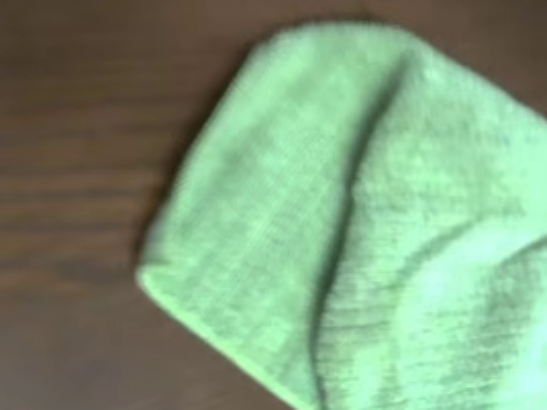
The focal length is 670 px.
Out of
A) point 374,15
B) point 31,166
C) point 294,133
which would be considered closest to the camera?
point 31,166

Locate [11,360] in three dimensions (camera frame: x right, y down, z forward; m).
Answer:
(-0.101, 0.060, 0.248)

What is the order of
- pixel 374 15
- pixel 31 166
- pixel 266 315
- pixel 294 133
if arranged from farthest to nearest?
pixel 374 15, pixel 294 133, pixel 266 315, pixel 31 166

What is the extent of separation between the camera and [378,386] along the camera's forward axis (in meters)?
0.296

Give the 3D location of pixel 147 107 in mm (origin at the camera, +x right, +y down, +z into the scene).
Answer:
(-55, -43, 290)

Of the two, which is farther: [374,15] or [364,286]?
[374,15]

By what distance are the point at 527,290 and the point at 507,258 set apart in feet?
0.063

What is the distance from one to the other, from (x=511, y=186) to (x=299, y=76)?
4.91 inches

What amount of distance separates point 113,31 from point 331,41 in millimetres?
106

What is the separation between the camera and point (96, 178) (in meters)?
0.274

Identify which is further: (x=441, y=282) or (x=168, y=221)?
(x=441, y=282)

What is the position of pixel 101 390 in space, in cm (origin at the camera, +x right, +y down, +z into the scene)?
(-7.0, 7.5, 26.1)

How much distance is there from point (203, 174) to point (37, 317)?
92 millimetres

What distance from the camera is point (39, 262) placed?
0.259 meters

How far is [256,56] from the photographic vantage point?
314mm

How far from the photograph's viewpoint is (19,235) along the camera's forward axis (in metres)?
0.257

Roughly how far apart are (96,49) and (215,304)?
121mm

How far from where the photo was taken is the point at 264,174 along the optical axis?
0.305m

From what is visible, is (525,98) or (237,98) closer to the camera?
(237,98)

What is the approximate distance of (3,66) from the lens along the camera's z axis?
265 millimetres

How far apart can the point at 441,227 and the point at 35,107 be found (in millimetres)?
193

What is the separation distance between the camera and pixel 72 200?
26.9 cm

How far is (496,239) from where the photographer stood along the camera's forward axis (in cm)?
34.1
